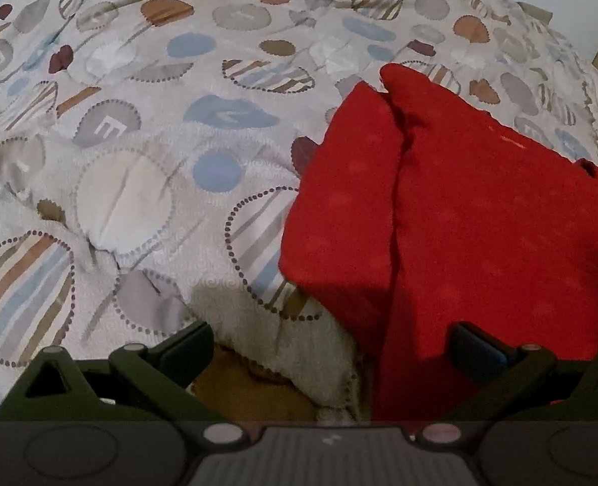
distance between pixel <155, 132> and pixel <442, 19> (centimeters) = 44.3
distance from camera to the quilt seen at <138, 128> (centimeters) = 23.6
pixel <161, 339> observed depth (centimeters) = 16.3
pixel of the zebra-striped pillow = not in this picture
